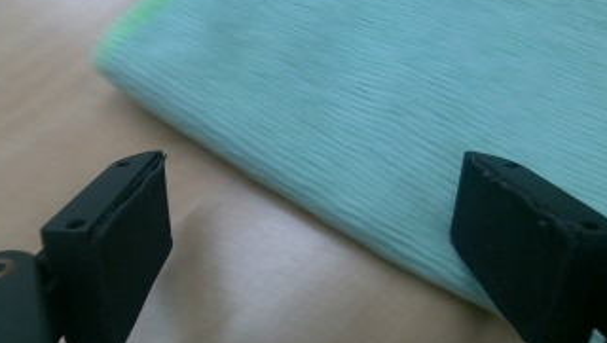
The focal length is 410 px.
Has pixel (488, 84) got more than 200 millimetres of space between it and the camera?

nope

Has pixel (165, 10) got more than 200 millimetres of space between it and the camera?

nope

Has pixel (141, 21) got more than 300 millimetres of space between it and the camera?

nope

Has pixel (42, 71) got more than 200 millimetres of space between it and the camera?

nope

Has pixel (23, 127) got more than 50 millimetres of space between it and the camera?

yep

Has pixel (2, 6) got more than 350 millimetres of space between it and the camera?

nope

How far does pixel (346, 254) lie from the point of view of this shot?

It's roughly 111 millimetres from the lens.

